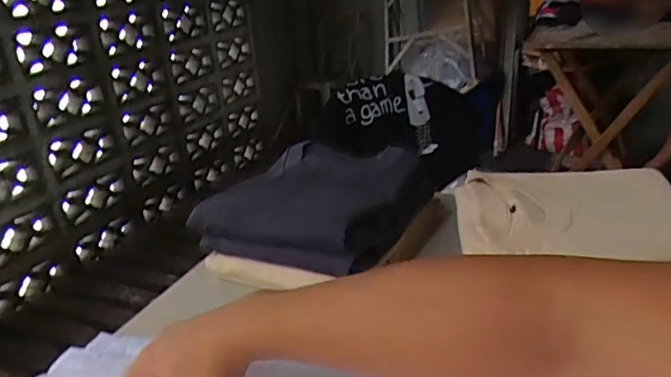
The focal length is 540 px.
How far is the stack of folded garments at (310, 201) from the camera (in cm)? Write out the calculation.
Edges: (200, 203), (417, 214)
Actual size ≈ 30.0 cm
Apparent size = √((417 − 200)² + (214 − 203)²) = 217 px
Distance from the camera = focal length × actual size ÷ apparent size = 540 × 30.0 ÷ 217 = 74.7 cm
